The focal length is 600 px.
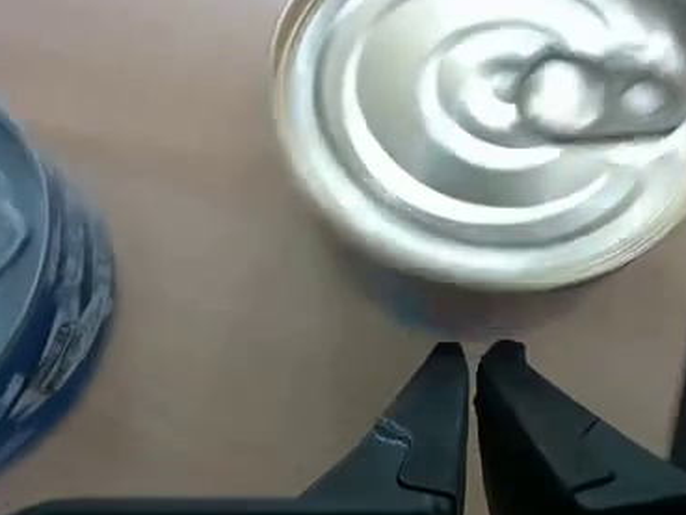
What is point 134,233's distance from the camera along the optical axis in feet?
0.531

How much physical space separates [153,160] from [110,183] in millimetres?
12

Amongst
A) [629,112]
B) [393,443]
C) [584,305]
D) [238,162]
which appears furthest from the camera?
[238,162]

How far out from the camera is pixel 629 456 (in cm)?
6.4

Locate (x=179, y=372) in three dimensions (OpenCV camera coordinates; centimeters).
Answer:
(-3.7, 2.6, 14.7)

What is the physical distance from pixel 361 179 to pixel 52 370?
7.2cm

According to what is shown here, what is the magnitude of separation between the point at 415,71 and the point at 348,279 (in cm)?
5.2

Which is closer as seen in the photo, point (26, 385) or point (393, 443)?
point (393, 443)

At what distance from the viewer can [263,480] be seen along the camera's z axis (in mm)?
135

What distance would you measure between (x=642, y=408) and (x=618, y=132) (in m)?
0.064

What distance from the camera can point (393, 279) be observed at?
15.2cm

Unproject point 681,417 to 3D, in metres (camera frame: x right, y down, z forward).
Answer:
(0.079, 0.038, 0.135)

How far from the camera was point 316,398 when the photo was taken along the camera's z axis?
0.142m

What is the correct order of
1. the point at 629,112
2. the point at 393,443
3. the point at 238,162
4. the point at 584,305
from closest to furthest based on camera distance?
1. the point at 393,443
2. the point at 629,112
3. the point at 584,305
4. the point at 238,162

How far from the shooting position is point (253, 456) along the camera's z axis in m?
0.138

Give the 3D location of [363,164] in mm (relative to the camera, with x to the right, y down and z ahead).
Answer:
(4, -18, 124)

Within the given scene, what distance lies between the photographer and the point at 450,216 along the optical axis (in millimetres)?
116

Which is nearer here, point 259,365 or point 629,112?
point 629,112

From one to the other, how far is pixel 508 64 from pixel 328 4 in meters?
0.041

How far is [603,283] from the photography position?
0.148 m

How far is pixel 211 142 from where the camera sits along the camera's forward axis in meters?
0.172

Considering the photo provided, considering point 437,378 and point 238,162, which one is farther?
point 238,162
